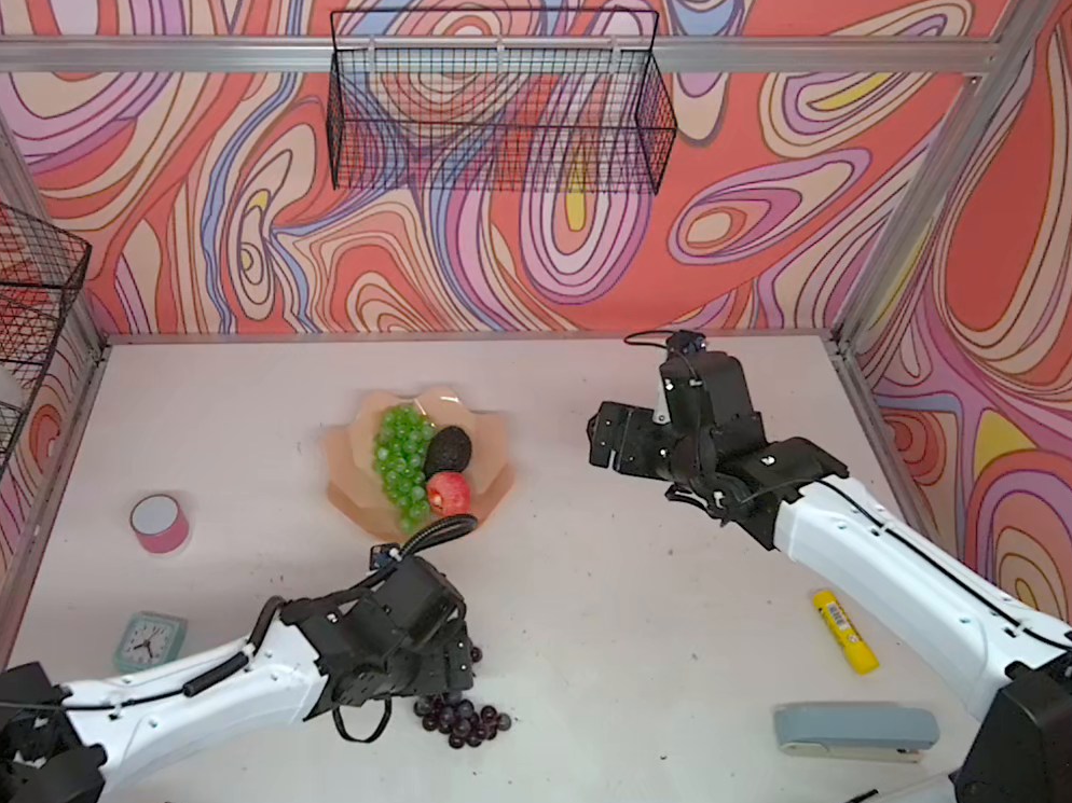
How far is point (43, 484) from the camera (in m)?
1.108
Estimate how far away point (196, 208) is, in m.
1.099
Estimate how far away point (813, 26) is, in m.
0.937
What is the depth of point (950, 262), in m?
1.059
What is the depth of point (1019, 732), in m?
0.425
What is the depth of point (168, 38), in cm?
92.7
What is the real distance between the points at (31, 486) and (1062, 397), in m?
1.261
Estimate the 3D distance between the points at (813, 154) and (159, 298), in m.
0.957
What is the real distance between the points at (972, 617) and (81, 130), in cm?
105.4
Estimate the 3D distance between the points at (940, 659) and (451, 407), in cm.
69.0
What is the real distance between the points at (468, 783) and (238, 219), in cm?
78.4
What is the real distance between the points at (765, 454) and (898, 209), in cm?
70.7
